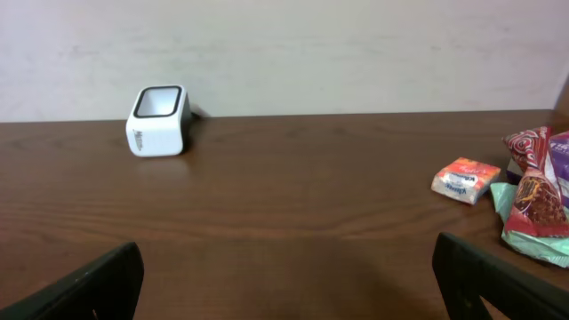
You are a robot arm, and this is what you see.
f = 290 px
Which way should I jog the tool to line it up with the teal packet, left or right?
right

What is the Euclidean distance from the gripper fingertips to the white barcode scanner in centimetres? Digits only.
43.2

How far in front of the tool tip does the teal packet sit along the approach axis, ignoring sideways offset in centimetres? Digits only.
13.9

